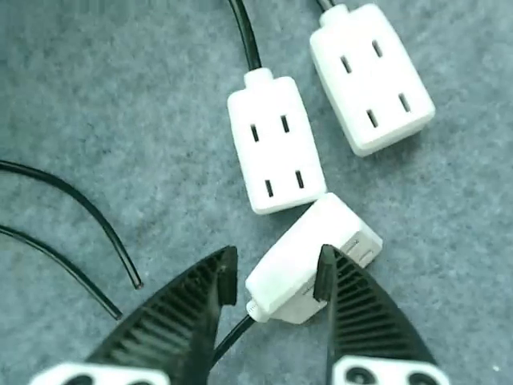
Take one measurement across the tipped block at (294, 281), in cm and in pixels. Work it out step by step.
True span ≈ 5.5 cm
Edges: (256, 321), (358, 216)
Span in the image = √((358 − 256)² + (321 − 216)²) = 146 px
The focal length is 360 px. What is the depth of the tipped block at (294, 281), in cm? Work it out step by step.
Distance from the camera = focal length × true span ÷ span in the image = 360 × 5.5 ÷ 146 = 13.6 cm
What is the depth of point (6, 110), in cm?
15.4
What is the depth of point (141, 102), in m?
0.146
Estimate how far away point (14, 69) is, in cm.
15.2
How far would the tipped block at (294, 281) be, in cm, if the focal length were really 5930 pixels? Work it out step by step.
Distance from the camera = focal length × true span ÷ span in the image = 5930 × 5.5 ÷ 146 = 223.4 cm
